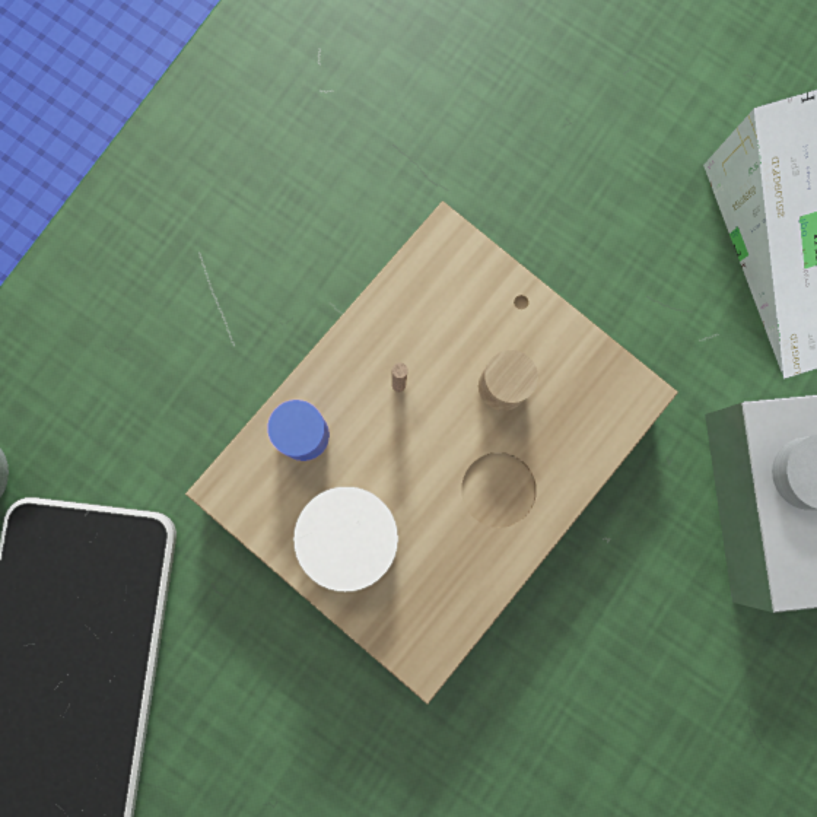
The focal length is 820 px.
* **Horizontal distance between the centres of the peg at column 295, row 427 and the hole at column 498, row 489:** 3 inches
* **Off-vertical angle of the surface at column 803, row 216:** 63 degrees
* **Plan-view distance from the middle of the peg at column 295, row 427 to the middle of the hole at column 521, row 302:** 4 inches
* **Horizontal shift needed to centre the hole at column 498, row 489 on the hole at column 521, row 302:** 3 inches
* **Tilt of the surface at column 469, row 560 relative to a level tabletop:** 0 degrees
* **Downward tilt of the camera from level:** 82 degrees
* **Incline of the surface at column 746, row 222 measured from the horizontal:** 90 degrees
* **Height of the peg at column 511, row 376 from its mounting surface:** 1 inch
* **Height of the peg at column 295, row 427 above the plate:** 1 inch
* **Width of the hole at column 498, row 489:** 1 inch
